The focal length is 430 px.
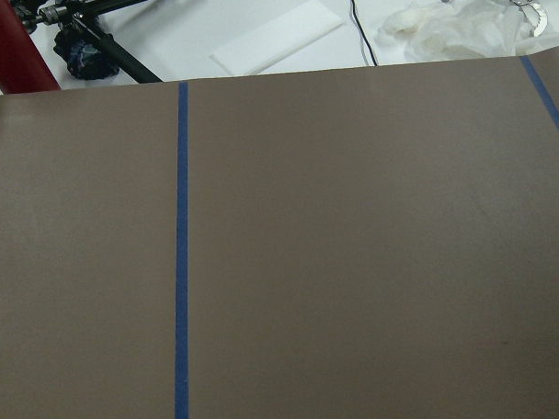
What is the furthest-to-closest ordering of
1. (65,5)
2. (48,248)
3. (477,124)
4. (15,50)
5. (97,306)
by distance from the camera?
1. (65,5)
2. (15,50)
3. (477,124)
4. (48,248)
5. (97,306)

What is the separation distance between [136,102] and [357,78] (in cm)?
24.5

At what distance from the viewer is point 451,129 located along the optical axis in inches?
17.65

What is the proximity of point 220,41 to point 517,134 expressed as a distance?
44.3 centimetres

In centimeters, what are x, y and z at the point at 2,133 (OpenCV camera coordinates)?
(-28.7, -7.9, 44.6)

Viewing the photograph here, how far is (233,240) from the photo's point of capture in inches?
15.27

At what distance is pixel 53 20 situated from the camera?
57.7 cm

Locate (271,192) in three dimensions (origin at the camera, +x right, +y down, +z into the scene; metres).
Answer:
(-0.007, -0.016, 0.412)

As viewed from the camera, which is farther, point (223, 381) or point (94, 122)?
point (94, 122)

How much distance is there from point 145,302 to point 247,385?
10.9 cm

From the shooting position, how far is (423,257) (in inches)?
14.93

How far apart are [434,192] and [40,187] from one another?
1.246 ft

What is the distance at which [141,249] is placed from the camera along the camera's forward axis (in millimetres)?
384

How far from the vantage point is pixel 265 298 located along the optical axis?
0.362 m

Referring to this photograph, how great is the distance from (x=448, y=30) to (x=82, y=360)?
61.4 centimetres

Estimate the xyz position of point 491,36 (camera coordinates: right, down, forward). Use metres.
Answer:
(0.305, -0.249, 0.609)

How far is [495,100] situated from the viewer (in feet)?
1.534

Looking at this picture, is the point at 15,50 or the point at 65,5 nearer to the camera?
the point at 15,50

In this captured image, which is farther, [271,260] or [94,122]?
[94,122]

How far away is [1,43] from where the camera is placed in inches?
18.61

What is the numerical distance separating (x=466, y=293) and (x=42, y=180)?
40.7 cm

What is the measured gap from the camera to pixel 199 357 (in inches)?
13.34

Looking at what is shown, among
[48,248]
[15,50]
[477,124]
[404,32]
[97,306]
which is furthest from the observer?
[404,32]
